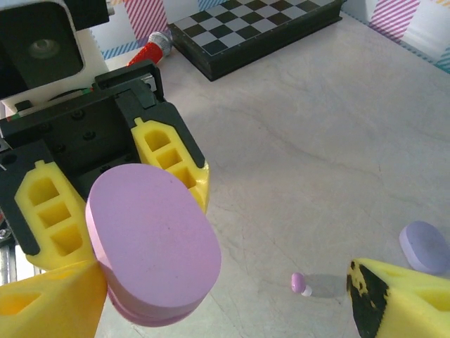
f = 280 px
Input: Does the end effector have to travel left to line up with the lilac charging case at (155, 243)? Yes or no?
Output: Yes
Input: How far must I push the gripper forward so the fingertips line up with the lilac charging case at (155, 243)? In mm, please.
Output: 5
